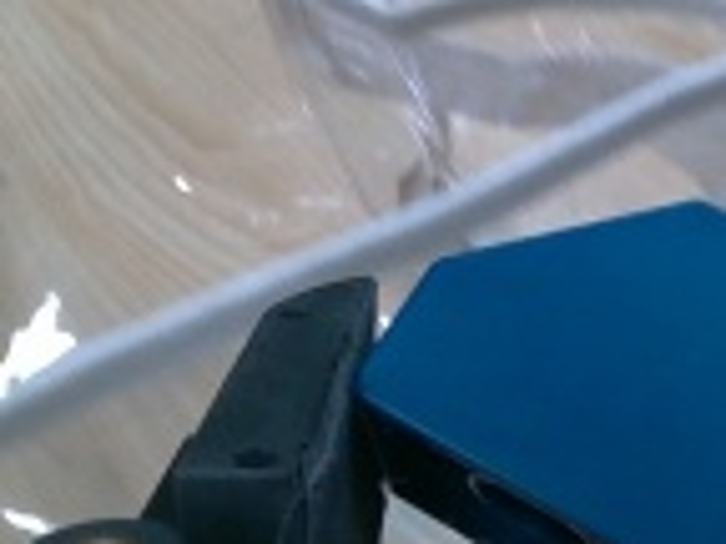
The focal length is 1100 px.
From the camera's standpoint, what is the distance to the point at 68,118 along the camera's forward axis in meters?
0.523

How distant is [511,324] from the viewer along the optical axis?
0.090m

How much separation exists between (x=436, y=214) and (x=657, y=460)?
0.101m

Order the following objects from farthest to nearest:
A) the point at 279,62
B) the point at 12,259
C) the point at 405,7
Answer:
the point at 279,62
the point at 12,259
the point at 405,7

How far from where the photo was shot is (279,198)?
0.474 metres

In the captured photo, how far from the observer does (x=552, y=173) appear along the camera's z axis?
186 mm

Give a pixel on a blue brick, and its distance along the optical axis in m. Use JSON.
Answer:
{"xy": [607, 410], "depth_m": 0.085}

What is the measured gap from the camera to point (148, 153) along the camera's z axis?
501mm

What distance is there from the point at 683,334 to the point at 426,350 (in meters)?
0.021

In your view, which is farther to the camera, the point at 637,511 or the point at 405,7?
the point at 405,7

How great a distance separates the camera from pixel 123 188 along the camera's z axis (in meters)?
0.490

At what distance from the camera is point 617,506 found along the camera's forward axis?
8.1 centimetres

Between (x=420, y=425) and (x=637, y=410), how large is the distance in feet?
0.056

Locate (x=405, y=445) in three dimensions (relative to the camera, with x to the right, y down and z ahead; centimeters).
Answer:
(0.4, 1.4, 9.1)

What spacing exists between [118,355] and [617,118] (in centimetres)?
9.2

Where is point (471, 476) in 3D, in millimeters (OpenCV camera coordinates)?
(9, 17, 89)

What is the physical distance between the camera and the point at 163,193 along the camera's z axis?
19.04 inches

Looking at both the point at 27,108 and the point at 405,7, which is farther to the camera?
the point at 27,108
